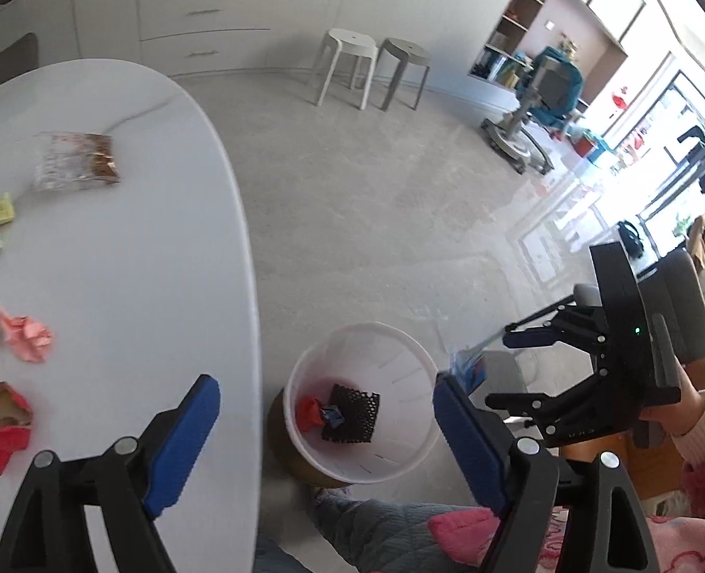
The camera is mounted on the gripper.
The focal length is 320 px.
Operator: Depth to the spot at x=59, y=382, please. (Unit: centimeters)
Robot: Somewhere near 15.5 cm.
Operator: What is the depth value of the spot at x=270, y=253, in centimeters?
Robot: 109.4 cm.
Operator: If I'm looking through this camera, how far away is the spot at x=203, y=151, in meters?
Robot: Depth: 0.290 m.
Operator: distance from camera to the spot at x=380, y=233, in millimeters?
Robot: Its depth is about 1285 mm.
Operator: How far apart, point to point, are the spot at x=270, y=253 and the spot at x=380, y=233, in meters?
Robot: My estimate is 0.454 m.
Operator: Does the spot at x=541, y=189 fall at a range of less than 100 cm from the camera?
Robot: no
